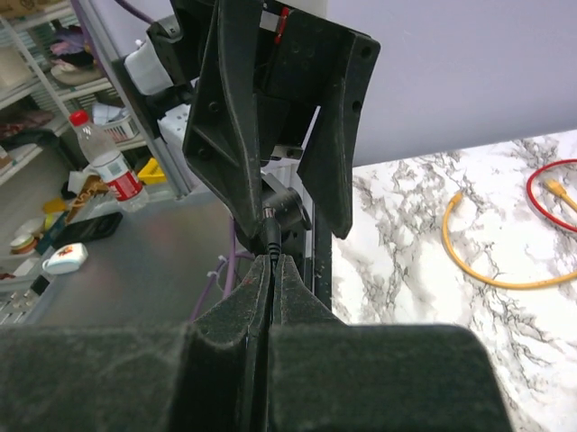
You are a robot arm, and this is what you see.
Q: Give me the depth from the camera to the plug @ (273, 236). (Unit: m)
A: Around 0.157 m.
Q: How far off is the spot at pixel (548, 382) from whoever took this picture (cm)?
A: Around 33.1 cm.
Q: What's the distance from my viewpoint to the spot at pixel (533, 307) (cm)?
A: Around 39.0 cm.
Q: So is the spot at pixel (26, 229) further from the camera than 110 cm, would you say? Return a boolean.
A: True
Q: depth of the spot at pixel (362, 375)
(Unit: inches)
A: Around 1.2 in.
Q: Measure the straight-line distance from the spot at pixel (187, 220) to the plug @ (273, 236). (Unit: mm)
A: Around 584 mm.
